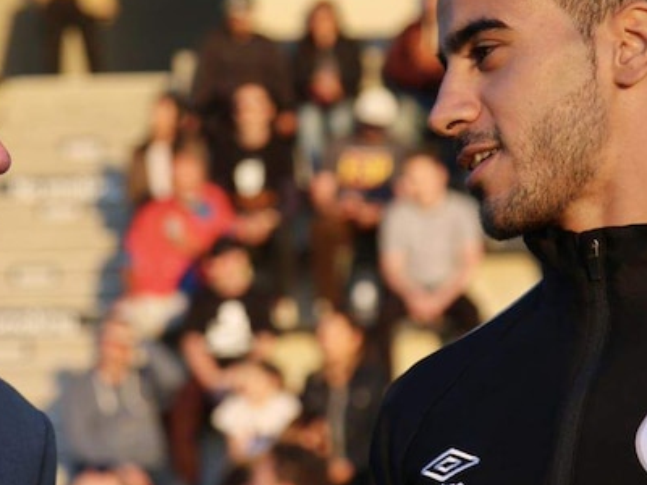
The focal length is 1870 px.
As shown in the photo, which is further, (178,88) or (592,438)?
(178,88)

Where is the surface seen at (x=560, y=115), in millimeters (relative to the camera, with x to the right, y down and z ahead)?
(373, -200, 2965)

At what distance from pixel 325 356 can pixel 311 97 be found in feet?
10.1

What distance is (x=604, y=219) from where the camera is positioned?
2.99m

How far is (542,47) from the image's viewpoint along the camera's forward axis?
2.97m

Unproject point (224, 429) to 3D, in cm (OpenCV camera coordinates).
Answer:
(-52, 97, 970)

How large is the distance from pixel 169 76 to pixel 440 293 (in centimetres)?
619

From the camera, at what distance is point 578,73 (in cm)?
297

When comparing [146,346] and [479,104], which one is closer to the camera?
[479,104]

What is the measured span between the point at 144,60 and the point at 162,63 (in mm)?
215

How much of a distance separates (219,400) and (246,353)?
0.99ft

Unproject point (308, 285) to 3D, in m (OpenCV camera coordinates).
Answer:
(-0.09, 0.26, 11.45)

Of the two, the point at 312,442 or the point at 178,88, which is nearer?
the point at 312,442

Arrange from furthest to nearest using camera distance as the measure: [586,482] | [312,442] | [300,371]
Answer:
1. [300,371]
2. [312,442]
3. [586,482]

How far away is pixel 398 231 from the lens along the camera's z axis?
10.5m

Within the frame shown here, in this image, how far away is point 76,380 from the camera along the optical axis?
10.1 meters

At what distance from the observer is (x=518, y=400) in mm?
2960

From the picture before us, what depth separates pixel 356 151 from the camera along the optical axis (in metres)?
11.3

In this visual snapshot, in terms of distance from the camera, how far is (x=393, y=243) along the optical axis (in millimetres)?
10517

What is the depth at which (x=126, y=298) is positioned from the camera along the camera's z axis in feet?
37.1

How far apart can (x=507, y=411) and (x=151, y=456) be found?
275 inches

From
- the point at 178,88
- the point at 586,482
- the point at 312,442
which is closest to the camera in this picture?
the point at 586,482

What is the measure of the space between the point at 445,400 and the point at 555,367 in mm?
214
